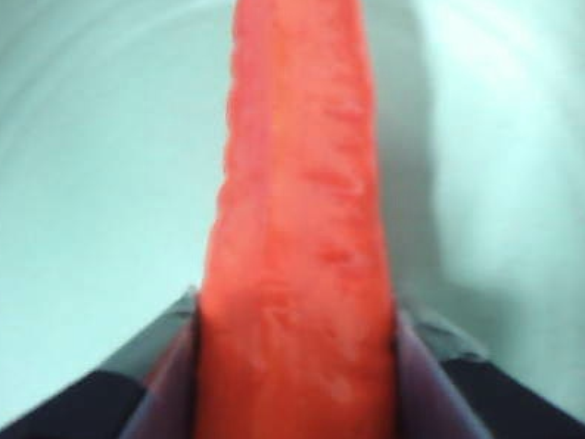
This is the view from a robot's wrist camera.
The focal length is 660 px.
Of the spot at (459, 137) and the spot at (220, 358), which one is farther from the camera?
spot at (459, 137)

What is the depth value of the carrot at pixel (298, 201)? Give it in inches. Digits only.
4.5

the camera and the spot at (143, 416) more than 6 in apart? Yes or no?
No

distance the carrot at pixel (298, 201) and the spot at (148, 92)
Give it in inches. Digits only.
3.0

The spot at (321, 112): more than 10 in from the lens or not? Yes or no?
No

